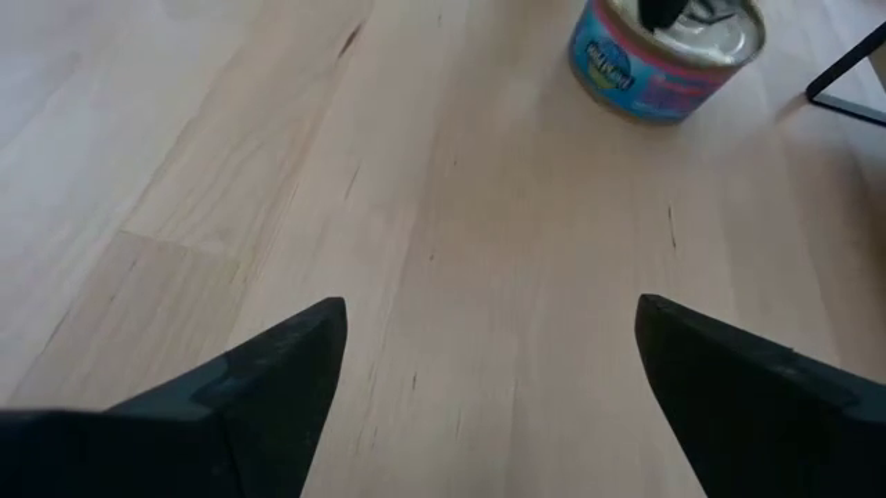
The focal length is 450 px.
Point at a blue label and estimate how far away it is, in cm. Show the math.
Location: (640, 80)
Endpoints: (576, 29), (692, 110)
Size in the image = sqrt((692 - 576)^2 + (110 - 29)^2) = 141 px
Real size ≈ 7.1 cm
Distance = focal length * real size / size in the image = 450 * 7.1 / 141 = 22.7 cm
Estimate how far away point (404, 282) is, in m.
0.159
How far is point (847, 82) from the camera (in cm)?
29.6
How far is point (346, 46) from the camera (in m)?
0.209
